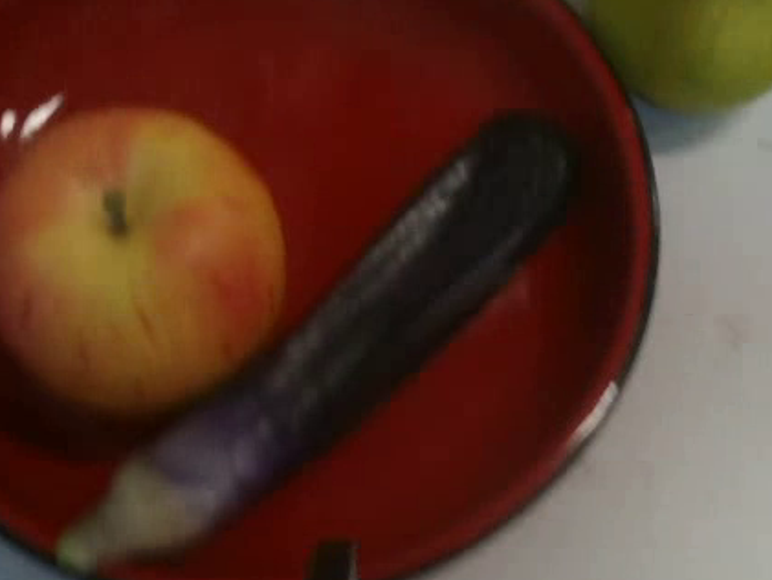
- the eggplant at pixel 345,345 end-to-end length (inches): 7.5
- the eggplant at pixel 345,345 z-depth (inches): 12.8
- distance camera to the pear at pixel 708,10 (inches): 13.3
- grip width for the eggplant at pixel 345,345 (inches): 1.3
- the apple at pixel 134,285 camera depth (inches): 11.2
